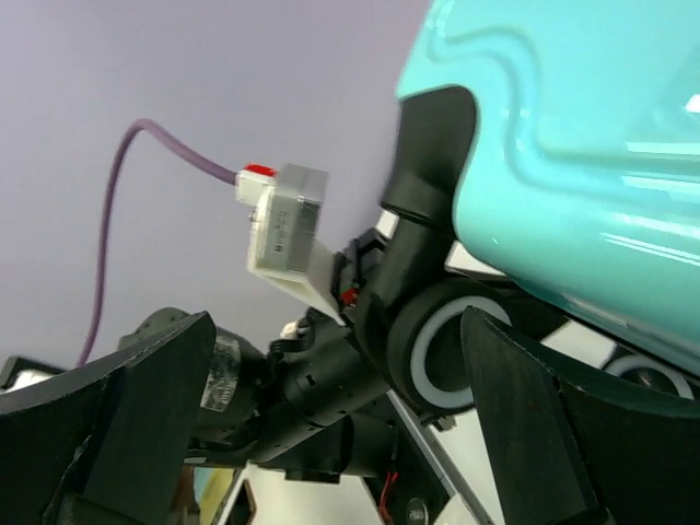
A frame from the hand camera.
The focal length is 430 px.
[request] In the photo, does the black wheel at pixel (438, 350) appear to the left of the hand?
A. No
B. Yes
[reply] A
